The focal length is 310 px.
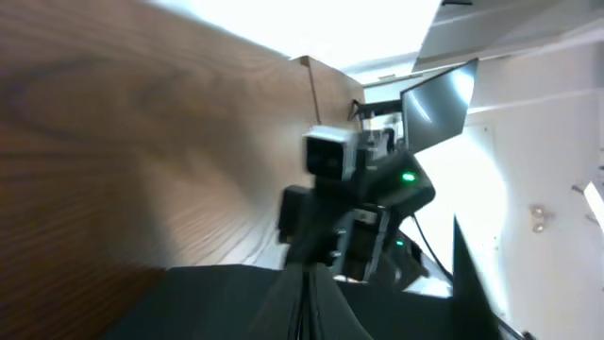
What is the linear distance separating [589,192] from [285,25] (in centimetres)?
359.1

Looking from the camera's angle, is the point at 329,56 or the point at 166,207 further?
the point at 329,56

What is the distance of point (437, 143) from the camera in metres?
1.657

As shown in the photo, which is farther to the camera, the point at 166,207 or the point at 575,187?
the point at 575,187

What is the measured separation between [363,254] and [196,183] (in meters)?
0.213

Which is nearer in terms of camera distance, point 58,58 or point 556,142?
point 58,58

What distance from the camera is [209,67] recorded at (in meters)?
0.425

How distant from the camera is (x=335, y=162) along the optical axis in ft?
0.888

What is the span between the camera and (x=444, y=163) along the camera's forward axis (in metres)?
3.132

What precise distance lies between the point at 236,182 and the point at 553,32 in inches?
89.28

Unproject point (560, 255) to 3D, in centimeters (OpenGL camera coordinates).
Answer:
(253.5, -83.8, -300.1)

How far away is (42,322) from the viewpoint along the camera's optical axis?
0.201m

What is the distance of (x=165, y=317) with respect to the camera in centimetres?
24.2

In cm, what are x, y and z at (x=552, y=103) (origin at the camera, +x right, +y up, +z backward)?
(233.4, 63.2, -284.8)

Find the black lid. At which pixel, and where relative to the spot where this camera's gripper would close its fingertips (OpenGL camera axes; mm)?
(209, 302), offset (-75, -72, -149)

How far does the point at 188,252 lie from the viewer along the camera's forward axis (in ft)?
1.120

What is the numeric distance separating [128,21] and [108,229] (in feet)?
0.669

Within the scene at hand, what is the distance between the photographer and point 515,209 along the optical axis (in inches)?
120.17
